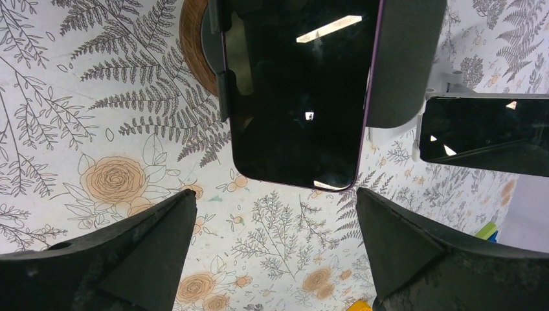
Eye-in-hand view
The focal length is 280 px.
The horizontal direction the wooden coaster seen at (206, 74) must move in the image to reach the black phone seen at (298, 42) is right.
the depth move for the black phone seen at (298, 42) to reach the wooden coaster seen at (206, 74), relative to the camera, is farther
